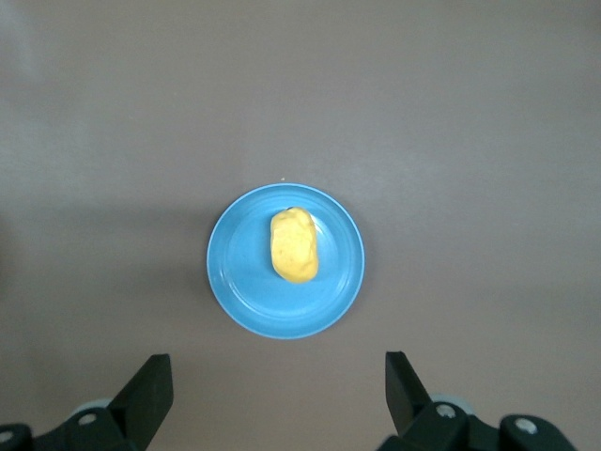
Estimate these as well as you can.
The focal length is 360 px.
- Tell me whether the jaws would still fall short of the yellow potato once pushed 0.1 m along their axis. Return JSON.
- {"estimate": true}
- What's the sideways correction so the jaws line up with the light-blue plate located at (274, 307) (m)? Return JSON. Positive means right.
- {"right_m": -0.023}
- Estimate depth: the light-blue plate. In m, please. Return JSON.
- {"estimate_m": 0.469}
